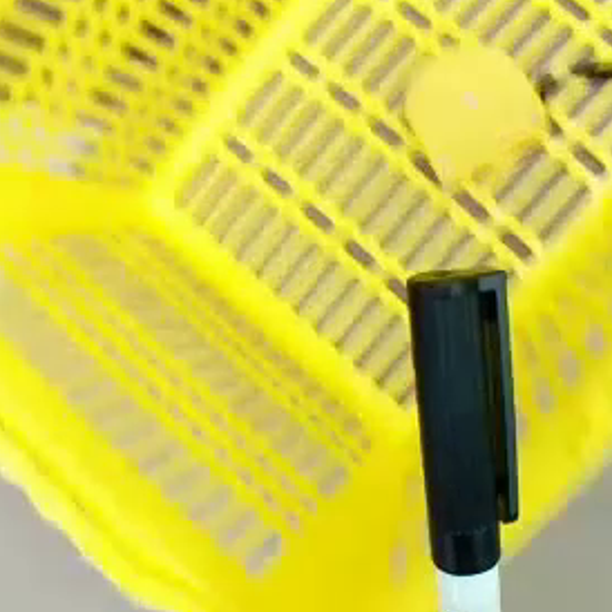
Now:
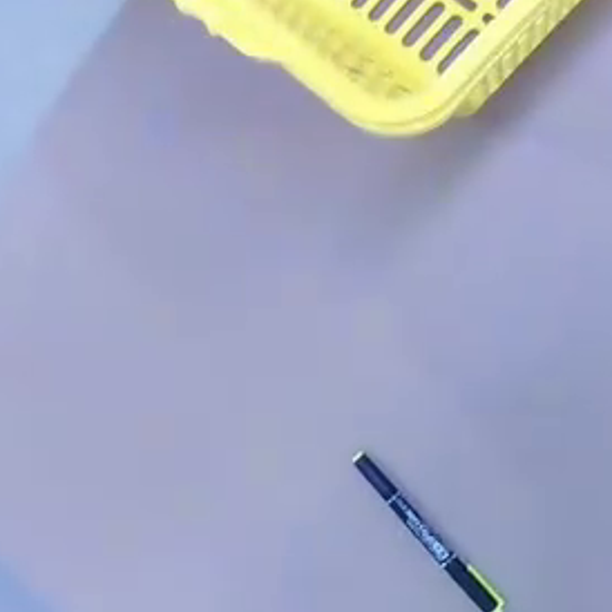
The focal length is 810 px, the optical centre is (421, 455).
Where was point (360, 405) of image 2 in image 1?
out of view
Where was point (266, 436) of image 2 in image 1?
out of view
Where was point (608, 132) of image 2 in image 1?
hidden
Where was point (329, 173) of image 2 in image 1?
hidden
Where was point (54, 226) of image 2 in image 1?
out of view
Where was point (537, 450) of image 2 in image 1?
out of view
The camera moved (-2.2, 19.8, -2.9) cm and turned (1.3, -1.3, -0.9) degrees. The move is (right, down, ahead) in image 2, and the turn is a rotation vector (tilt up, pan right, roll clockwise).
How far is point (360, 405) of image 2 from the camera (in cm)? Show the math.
Match in image 1: out of view, so can't triangulate
Depth ≈ 49.1 cm
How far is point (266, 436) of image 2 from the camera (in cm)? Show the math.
Match in image 1: out of view, so can't triangulate
Depth ≈ 50.7 cm
